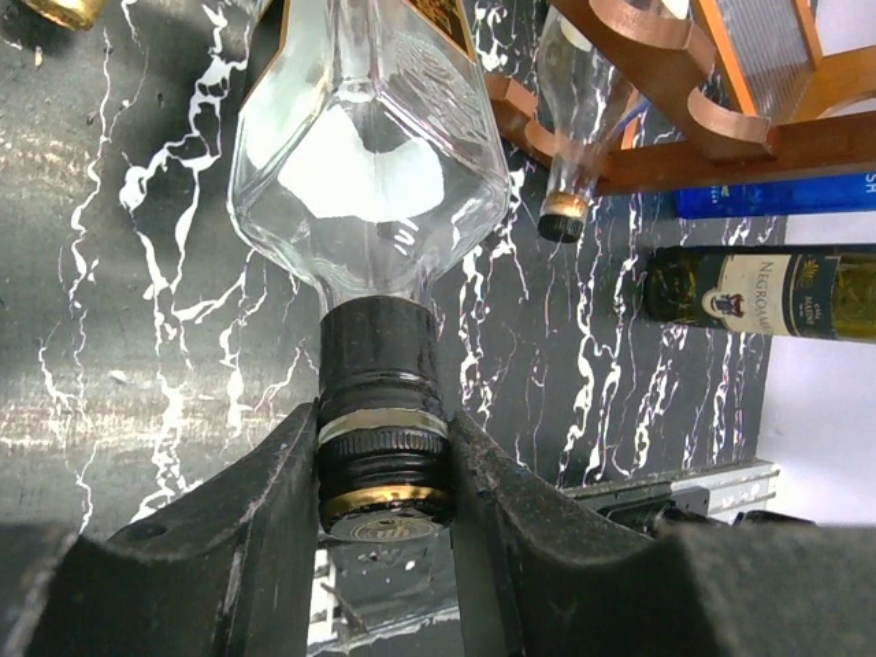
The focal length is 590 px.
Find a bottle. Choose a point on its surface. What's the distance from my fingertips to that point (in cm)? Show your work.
Where the fingertips would meet: pixel (383, 404), depth ~ 14.9 cm
Bottle: pixel (865, 293), depth ~ 41.0 cm
Forward = object depth - fingertip depth = 41.0 - 14.9 = 26.1 cm
Right of the fingertips ~ 33.4 cm
Down from the fingertips ~ -4.6 cm
Distance = sqrt(forward**2 + right**2 + down**2) = sqrt(26.1**2 + 33.4**2 + (-4.6)**2) = 42.6 cm
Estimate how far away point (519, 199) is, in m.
0.434
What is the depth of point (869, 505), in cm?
68.5
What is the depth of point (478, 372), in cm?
42.8
